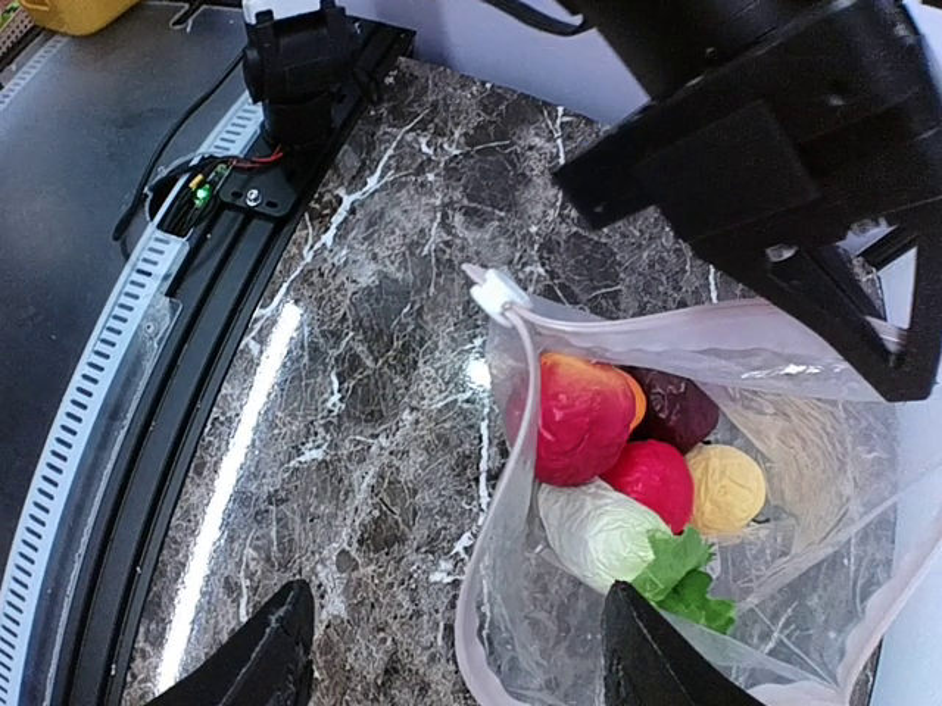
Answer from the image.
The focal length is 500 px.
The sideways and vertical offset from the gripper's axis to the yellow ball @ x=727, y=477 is 19.0 centimeters to the right and 12.7 centimeters down.
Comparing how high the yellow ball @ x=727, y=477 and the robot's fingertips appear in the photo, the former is higher.
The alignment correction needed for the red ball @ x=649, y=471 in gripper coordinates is 12.0 centimeters to the right and 10.8 centimeters down.
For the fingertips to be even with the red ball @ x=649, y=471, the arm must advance 17.5 centimeters.
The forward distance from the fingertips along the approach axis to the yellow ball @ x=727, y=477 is 18.5 centimeters.
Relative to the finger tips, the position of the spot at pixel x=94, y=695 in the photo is lower.
